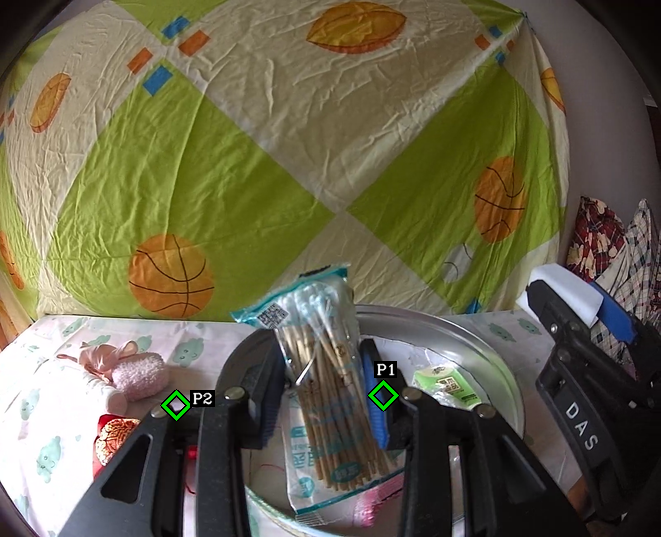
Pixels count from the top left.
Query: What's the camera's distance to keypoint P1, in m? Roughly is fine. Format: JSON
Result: {"result_m": 0.08}
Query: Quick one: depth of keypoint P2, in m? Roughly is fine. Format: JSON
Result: {"result_m": 0.22}
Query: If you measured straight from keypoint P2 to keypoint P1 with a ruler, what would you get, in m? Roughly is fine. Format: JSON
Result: {"result_m": 0.25}
